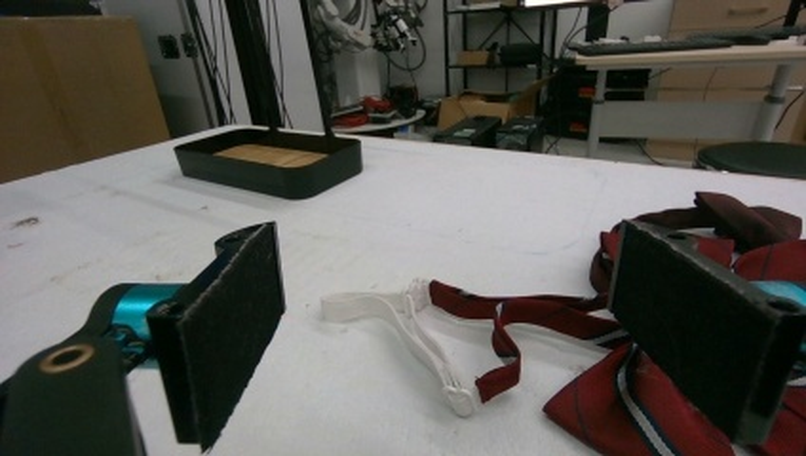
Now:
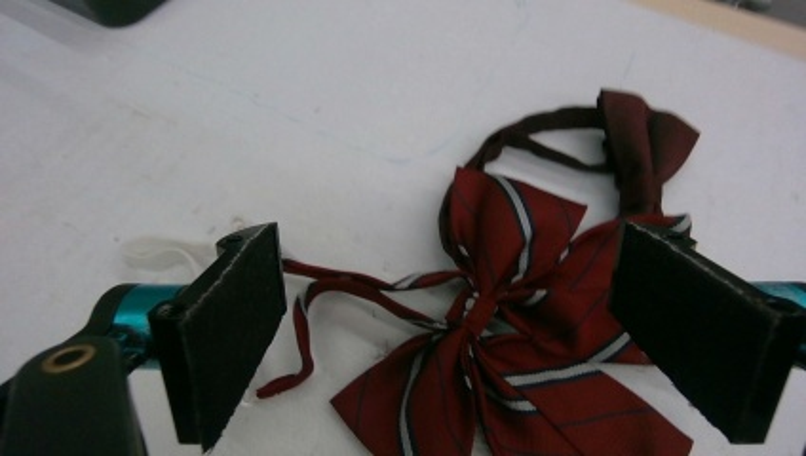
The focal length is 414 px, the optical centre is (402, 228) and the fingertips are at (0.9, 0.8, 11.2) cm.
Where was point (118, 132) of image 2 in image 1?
[304, 246]
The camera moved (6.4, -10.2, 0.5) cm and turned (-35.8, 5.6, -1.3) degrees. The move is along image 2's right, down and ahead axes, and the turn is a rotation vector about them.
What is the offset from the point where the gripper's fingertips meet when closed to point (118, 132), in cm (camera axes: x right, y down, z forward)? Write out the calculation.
In image 1: (304, 246)
Lens distortion: small
Corrected for the turn = (304, 246) rotated by (35.8, -5.6, 1.3) degrees = (237, -52)
Disparity in y = -52 - 132 = -184 px
Pixels from centre = -52 - 228 = -280 px
Depth = (focal length * move down - pixels from centre * move ahead) / disparity = (414 * (-10.2) - (-280) * 0.5) / (-184) = (-4222.8 - (-140)) / (-184) = -4082.8 / (-184) = 22.2 cm
Right of the camera ~ -15.4 cm
Down from the camera ~ -5.2 cm
Offset = (right, down, depth) - fingertips = (-15.4, -5.2, 22.2) - (0.9, 0.8, 11.2) = (-16.3, -6.0, 11.0) cm
If I closed now, would that point be between the fingertips? no
